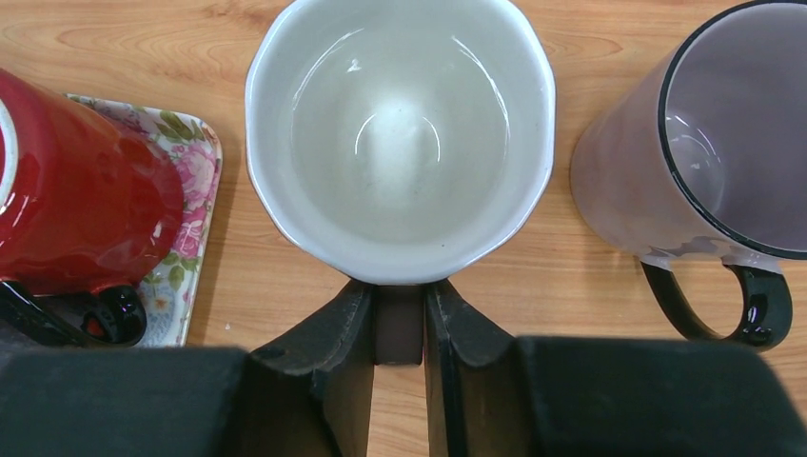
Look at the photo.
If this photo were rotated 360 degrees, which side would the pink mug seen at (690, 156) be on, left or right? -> right
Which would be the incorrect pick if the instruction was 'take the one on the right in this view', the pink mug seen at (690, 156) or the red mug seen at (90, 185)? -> the red mug
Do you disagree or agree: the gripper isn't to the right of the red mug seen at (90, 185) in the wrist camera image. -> disagree
